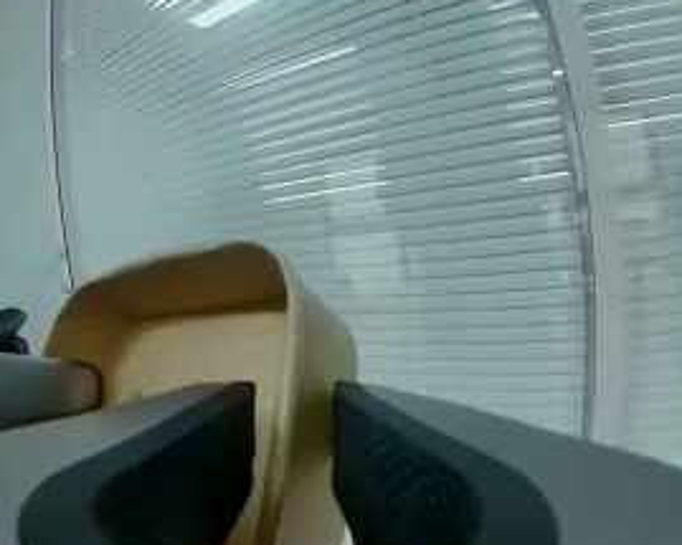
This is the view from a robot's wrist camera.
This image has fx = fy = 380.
how far away is point column 627, row 409 from the camera in this shot
Answer in millimeters. No need to be exact. Spell it out.
three hundred ninety-seven millimetres
how far away is point column 135, row 242 from the camera in this shot
Answer in millimeters. No need to be exact. Spell it out.
seven hundred twenty-one millimetres
how far away is point column 229, row 54 from the camera in this shot
Answer in millimeters. No need to be exact. Spell it out.
five hundred thirty millimetres
how far away is point column 531, row 183 from the camera in this shot
Answer in millimeters. No need to be exact. Spell it out.
four hundred six millimetres
how far away is point column 500, row 153 from the camera in this shot
Answer in millimeters. No need to be exact. Spell it out.
four hundred twelve millimetres
how far away is point column 308, row 277 from the camera in this shot
Answer in millimeters. No need to be exact. Spell it out.
five hundred sixty-one millimetres
Depth reading at point column 637, row 163? Answer in millimeters. No need to be exact. Spell it out.
three hundred forty-five millimetres
